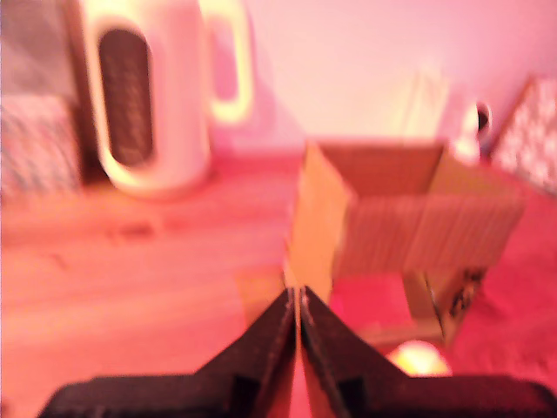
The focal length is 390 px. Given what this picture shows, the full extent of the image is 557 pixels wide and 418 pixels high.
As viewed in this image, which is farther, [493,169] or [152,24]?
[493,169]

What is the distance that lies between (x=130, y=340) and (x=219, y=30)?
1.443 feet

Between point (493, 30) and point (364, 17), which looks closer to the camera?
point (364, 17)

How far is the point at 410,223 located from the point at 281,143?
0.49 metres

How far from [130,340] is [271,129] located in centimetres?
47.5

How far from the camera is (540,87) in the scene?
0.76 meters

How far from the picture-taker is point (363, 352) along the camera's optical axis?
0.280 ft

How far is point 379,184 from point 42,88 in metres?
0.41

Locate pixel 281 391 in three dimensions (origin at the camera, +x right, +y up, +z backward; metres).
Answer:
(0.000, -0.041, -0.090)

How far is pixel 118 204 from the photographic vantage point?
53.5 centimetres

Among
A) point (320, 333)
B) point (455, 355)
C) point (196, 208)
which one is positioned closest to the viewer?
point (320, 333)

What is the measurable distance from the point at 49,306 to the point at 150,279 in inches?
3.75

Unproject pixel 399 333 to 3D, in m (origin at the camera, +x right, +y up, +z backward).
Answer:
(0.115, -0.117, -0.382)

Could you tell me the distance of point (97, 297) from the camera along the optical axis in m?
0.40

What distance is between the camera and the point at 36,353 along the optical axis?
33.7 centimetres

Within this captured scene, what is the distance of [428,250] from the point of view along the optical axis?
309mm

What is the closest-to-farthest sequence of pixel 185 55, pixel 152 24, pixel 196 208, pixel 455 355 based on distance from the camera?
pixel 455 355, pixel 152 24, pixel 185 55, pixel 196 208

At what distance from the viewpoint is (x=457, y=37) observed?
74.1 centimetres

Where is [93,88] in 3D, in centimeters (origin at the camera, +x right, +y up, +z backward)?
(-22.7, 15.0, -47.7)

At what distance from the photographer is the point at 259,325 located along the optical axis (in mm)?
100

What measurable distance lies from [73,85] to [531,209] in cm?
71.3

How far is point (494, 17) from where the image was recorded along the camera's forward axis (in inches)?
29.19

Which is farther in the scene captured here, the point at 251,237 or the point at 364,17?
the point at 364,17
